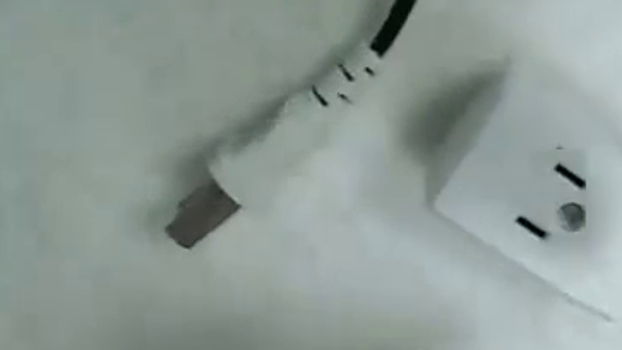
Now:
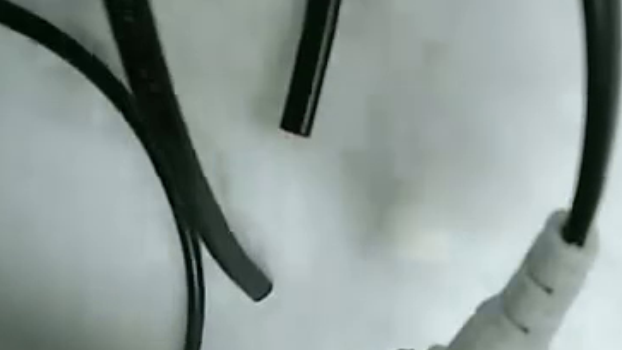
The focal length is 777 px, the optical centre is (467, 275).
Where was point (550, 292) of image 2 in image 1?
moved
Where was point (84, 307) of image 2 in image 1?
out of view
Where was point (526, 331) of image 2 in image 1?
moved
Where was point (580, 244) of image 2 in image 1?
moved
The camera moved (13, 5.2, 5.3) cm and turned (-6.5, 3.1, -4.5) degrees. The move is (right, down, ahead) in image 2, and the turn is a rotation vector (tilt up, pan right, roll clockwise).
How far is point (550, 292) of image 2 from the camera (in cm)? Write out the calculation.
Match in image 1: it moved, so can't triangulate
Depth by eye ≈ 10.7 cm
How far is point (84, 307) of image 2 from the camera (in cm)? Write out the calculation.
Match in image 1: out of view, so can't triangulate
Depth by eye ≈ 15.8 cm
